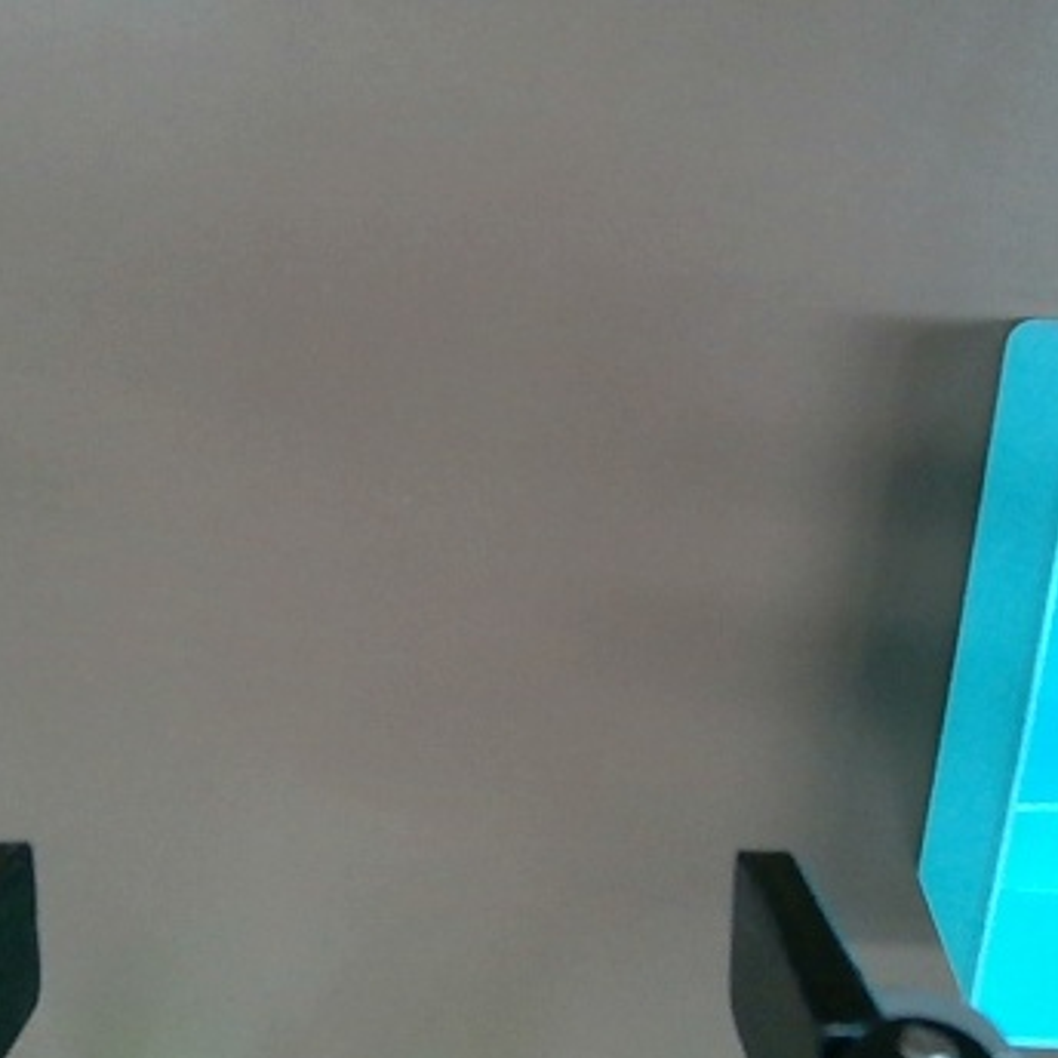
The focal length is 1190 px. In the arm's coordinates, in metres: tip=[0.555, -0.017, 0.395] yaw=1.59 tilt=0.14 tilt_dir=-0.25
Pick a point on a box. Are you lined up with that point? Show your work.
Box: pixel (1025, 718)
Where the gripper would land: (472, 362)
Gap right in the image ~ 0.227 m
Gap up in the image ~ -0.133 m
Image right, in the arm's axes = (cos(yaw), sin(yaw)) = (cos(1.59), sin(1.59)) = (-0.019, 1.000)
Image up, in the arm's axes = (-sin(yaw), cos(yaw)) = (-1.000, -0.019)
Move = gap right * image right + gap up * image up = 0.227 * (-0.019, 1.000) + (-0.133) * (-1.000, -0.019) = (0.129, 0.230) m
New position = tip + move = (0.555, -0.017) + (0.129, 0.230) = (0.684, 0.213) m
Length of the move = sqrt(0.129**2 + 0.230**2) = 0.264 m
Lined up (within 0.02 m)? 0.264 >= 0.02, so no
